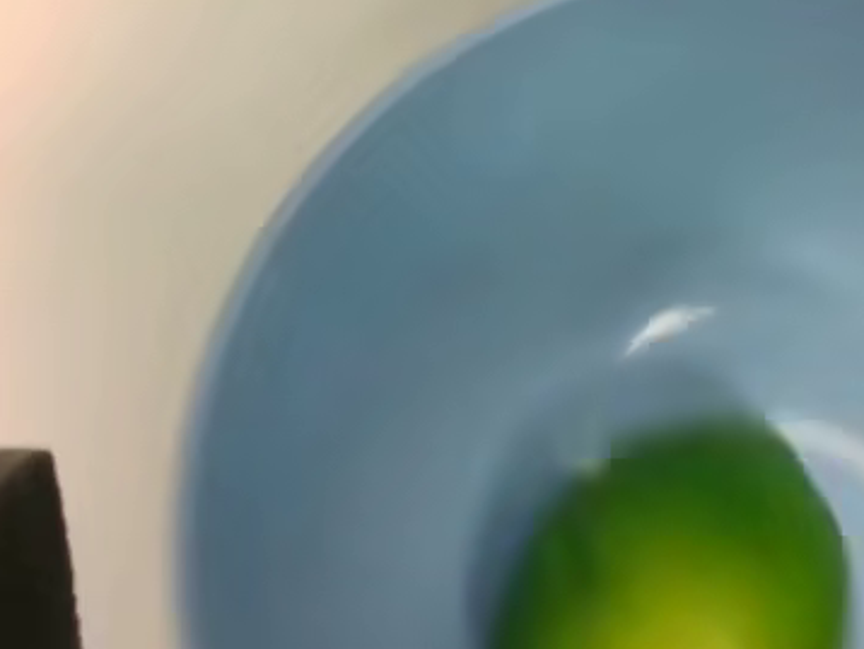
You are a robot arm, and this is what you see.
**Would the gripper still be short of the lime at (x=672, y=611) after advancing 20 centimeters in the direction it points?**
no

